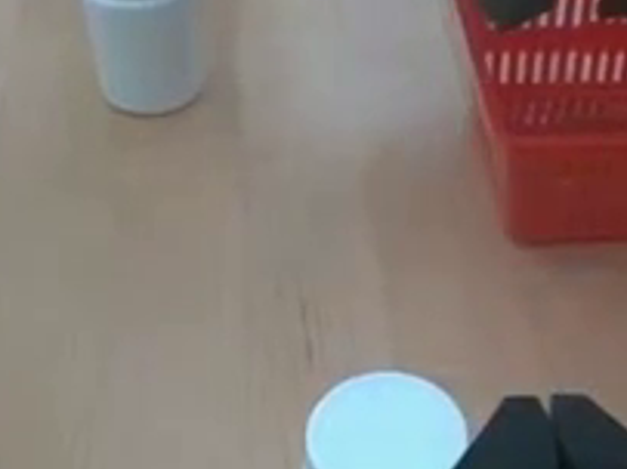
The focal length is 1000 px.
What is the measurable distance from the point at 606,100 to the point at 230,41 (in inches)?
6.70

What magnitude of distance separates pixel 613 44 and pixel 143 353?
22.9 cm

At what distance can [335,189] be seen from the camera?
1.281ft

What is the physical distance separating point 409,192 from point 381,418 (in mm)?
176

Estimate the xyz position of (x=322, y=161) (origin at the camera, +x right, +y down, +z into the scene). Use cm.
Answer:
(0.5, -2.8, 40.3)

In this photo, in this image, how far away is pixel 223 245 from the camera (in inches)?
14.54

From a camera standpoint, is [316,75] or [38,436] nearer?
[38,436]

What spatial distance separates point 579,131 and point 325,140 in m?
0.107

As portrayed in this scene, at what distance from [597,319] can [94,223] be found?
0.604ft

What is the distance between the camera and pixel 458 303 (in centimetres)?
34.6

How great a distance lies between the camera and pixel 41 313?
0.347 metres

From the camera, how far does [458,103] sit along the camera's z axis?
0.433m

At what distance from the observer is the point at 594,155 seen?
1.077 ft

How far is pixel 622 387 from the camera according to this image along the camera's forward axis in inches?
12.44

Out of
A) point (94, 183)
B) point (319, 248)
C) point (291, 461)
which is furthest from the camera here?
point (94, 183)

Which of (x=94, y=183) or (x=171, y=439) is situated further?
(x=94, y=183)

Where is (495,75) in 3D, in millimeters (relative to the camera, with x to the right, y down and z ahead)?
(77, -66, 416)

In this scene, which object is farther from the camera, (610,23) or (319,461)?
(610,23)

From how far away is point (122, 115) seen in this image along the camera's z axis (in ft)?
1.399

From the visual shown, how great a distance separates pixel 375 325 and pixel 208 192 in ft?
0.300

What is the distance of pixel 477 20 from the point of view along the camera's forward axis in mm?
381

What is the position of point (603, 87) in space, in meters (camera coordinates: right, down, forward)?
(0.124, -0.062, 0.418)

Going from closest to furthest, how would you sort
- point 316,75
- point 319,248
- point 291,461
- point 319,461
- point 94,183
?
point 319,461
point 291,461
point 319,248
point 94,183
point 316,75
